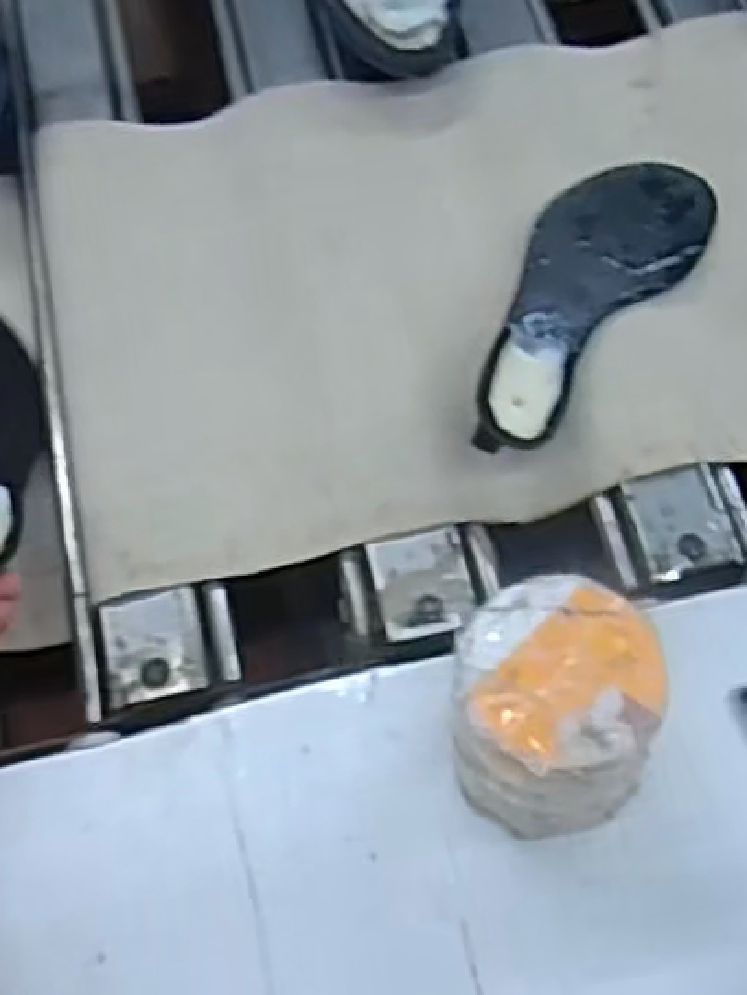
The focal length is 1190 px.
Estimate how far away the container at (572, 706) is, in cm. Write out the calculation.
Endpoints: (556, 574), (556, 835)
Actual size ≈ 10.2 cm
Size in pixels = 835 - 574 = 261 px
Depth = focal length · actual size / size in pixels = 1190 · 10.2 / 261 = 46.5 cm
